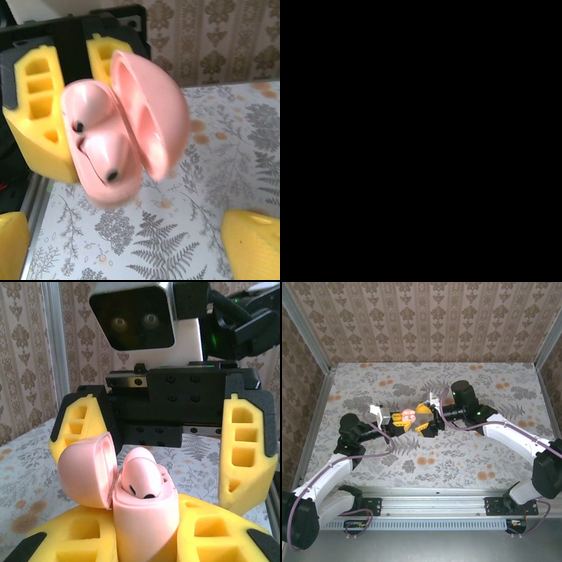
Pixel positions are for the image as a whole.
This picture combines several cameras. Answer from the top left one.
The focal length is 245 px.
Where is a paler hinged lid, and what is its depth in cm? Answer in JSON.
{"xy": [154, 120], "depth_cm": 6.8}
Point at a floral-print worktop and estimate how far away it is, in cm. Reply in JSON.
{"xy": [245, 161], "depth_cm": 42.2}
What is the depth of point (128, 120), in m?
0.09
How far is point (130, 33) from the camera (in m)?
0.12
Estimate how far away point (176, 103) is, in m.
0.07
